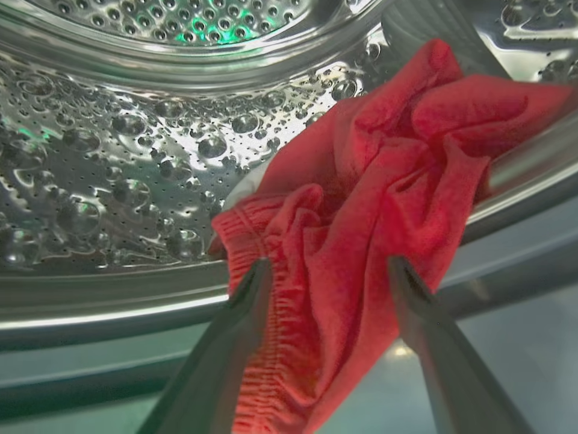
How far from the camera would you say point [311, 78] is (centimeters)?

Point [311, 78] lies at roughly 29.3 centimetres from the camera.

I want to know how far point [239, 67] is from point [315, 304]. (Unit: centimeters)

Point [239, 67] and point [315, 304] are 27.6 centimetres apart.

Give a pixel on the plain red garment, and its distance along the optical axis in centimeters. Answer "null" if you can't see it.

[398, 163], 12.1 centimetres

